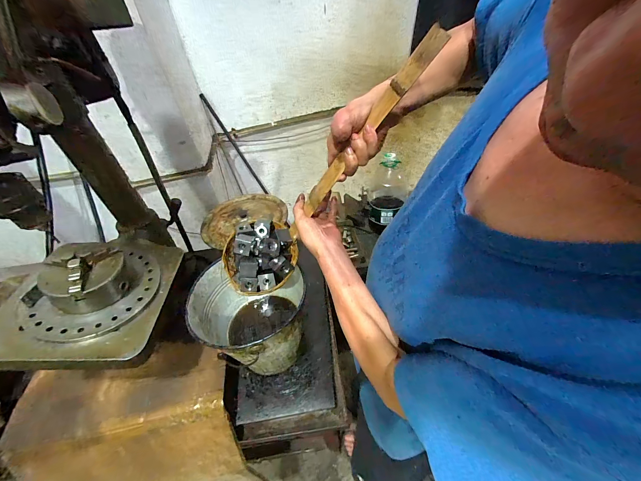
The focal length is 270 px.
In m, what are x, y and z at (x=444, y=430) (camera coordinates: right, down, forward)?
(0.104, 0.160, 0.227)

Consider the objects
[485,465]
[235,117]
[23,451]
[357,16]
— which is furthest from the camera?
[235,117]

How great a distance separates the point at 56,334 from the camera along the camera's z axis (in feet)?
1.468

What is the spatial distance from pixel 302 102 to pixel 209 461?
1.347 metres

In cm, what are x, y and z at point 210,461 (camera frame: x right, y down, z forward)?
(-23.6, 47.5, 57.7)

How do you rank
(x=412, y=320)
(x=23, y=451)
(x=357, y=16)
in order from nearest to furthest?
(x=412, y=320)
(x=23, y=451)
(x=357, y=16)

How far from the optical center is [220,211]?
0.869 metres

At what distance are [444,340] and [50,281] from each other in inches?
23.72

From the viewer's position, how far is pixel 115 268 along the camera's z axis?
19.19 inches

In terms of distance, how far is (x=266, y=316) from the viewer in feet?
2.256

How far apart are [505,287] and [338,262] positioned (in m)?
0.251

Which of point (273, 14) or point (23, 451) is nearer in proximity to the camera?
point (23, 451)

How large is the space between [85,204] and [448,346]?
1.994 metres

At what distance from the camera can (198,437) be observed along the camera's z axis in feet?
1.823

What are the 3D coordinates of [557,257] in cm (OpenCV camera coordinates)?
(13.8, 1.0, 15.6)

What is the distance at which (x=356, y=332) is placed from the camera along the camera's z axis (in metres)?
0.346

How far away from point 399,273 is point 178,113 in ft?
3.756

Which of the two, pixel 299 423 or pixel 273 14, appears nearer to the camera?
pixel 299 423

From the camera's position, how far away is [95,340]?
453 millimetres

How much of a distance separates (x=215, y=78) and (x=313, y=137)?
50.9cm

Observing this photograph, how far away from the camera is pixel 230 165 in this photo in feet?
4.693

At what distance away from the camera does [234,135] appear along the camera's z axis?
130.4 centimetres
